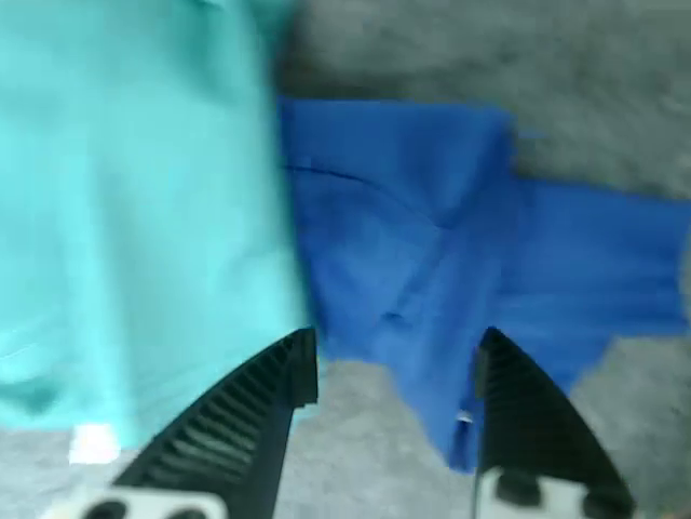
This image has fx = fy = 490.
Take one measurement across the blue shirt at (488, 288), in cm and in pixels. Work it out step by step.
Actual size ≈ 12.3 cm
Opposite edges: (309, 282), (680, 295)
Size in the image = √((680 - 309)² + (295 - 282)²) = 371 px
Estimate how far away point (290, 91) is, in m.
0.16
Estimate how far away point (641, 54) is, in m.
0.15
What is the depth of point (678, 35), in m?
0.15
